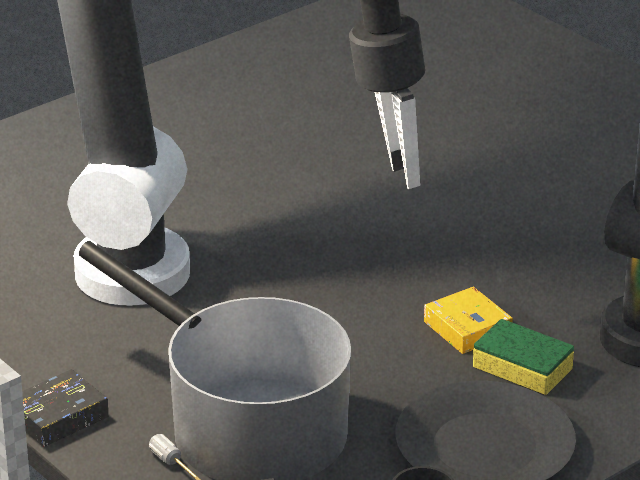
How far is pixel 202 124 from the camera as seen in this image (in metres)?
3.105

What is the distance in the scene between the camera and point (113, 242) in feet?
8.853

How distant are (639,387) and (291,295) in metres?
0.444

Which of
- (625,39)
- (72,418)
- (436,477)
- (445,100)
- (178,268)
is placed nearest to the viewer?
(436,477)

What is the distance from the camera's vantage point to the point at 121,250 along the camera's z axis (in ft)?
8.938

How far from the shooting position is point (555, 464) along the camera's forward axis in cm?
245.6

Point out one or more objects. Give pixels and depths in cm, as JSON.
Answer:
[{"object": "plate", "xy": [486, 432], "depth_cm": 252.2}, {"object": "sponge", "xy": [523, 356], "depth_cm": 259.3}]

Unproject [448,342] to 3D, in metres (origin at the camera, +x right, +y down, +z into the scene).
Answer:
(0.152, 0.122, 2.674)

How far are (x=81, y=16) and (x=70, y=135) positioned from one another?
0.533 m

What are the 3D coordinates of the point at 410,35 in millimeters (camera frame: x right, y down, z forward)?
(99, -224, 2471)

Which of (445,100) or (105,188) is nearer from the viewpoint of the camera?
(105,188)

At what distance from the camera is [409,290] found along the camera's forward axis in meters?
2.766

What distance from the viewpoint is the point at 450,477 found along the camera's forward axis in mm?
2339

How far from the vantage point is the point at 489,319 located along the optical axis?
266.9 cm

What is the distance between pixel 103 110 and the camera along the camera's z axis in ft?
8.604

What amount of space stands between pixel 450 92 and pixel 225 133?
1.096 feet

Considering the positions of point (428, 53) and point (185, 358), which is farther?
point (428, 53)

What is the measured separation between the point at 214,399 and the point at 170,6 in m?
2.825
